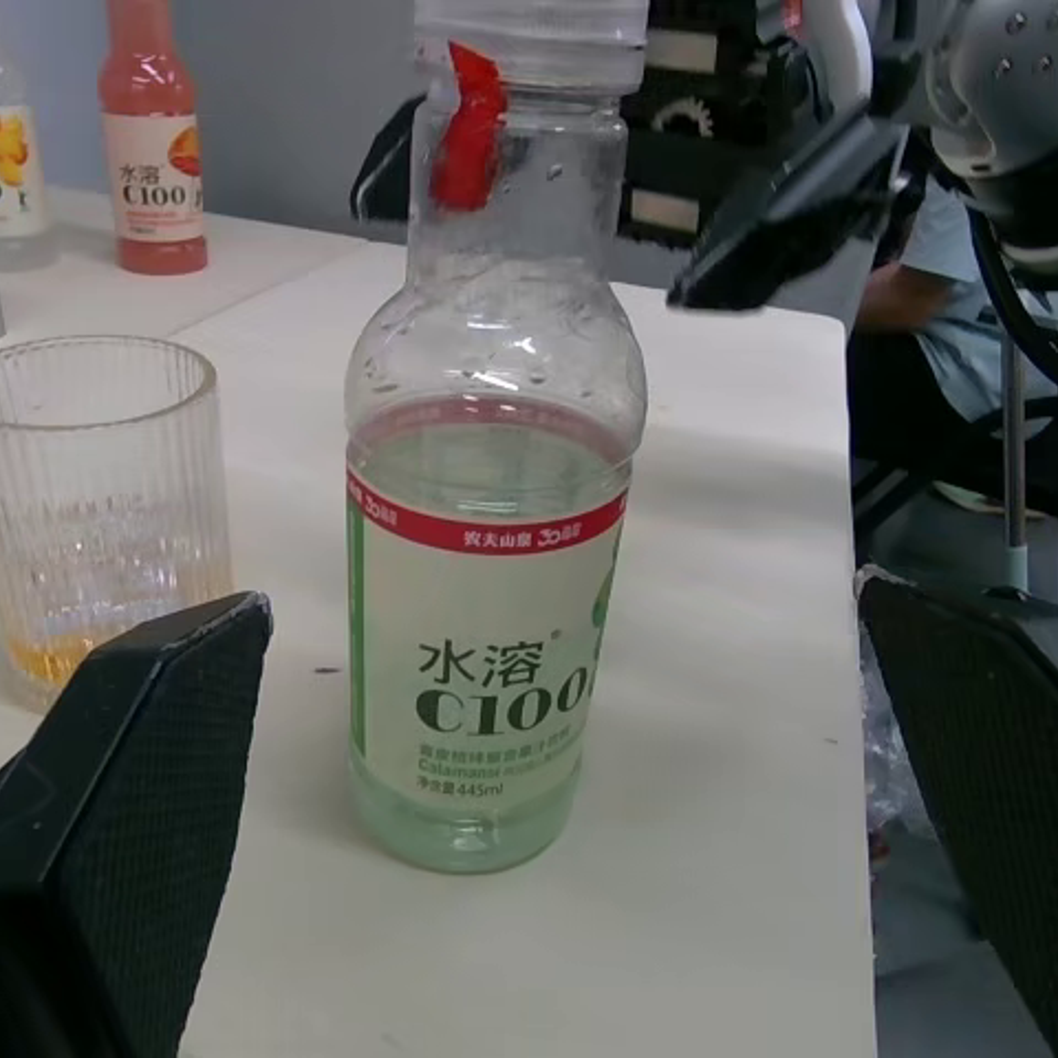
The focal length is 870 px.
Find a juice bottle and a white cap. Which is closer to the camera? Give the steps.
Juice bottle: at (144, 82), depth ≈ 57.0 cm
White cap: at (545, 42), depth ≈ 14.1 cm
Comparison: 14.1 < 57.0
Closer to the camera: white cap
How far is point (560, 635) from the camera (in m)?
0.189
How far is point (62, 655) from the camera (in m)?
0.240
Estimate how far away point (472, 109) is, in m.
0.144
